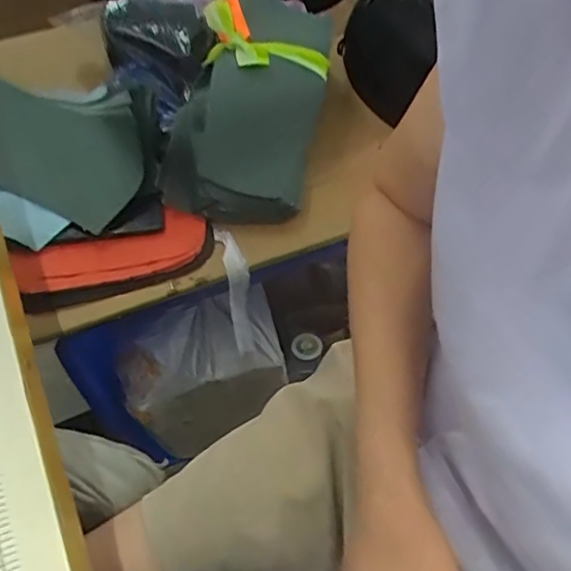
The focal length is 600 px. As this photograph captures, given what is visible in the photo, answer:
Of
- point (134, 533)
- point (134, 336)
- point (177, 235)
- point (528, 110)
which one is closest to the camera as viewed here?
point (528, 110)

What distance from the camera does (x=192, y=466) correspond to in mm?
478

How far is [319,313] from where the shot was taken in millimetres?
1007

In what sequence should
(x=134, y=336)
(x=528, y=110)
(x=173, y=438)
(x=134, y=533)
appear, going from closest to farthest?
1. (x=528, y=110)
2. (x=134, y=533)
3. (x=134, y=336)
4. (x=173, y=438)

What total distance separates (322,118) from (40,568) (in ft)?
2.115

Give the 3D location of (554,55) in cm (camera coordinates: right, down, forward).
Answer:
(11.2, -9.6, 25.2)

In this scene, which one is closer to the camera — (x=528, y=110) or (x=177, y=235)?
(x=528, y=110)

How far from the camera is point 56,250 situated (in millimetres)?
614

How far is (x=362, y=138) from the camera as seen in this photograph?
857 millimetres

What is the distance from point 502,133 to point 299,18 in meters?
0.608

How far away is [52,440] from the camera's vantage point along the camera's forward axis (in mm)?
321

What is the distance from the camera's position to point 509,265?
27.7cm

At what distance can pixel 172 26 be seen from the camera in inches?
27.71

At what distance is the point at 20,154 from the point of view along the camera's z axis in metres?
0.795

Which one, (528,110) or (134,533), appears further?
(134,533)

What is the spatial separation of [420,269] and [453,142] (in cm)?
11.4

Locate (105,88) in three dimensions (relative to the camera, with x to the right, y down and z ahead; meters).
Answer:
(-0.203, -0.222, 0.701)

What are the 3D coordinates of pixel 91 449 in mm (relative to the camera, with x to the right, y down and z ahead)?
(-157, 133, 490)

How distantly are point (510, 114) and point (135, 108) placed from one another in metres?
0.507

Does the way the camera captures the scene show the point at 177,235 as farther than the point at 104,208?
No

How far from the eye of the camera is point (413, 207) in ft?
1.356

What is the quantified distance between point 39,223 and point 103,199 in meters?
0.359

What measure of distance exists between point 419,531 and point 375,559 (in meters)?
0.027
